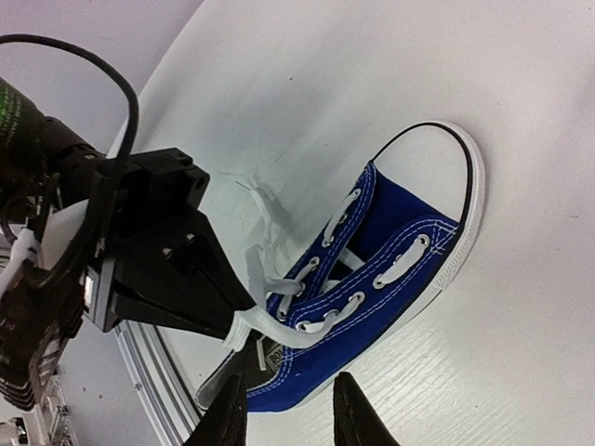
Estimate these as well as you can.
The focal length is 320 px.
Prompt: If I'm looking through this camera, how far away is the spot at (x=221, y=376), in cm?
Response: Estimated at 19.9 centimeters.

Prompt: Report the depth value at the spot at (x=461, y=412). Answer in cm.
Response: Roughly 16.9 centimeters from the viewpoint.

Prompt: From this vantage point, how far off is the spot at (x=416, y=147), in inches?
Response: About 7.0 inches.

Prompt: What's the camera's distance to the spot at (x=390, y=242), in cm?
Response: The depth is 17.1 centimeters.

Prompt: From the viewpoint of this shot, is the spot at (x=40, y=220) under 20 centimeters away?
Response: Yes.

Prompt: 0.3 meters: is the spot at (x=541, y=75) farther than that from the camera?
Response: No.

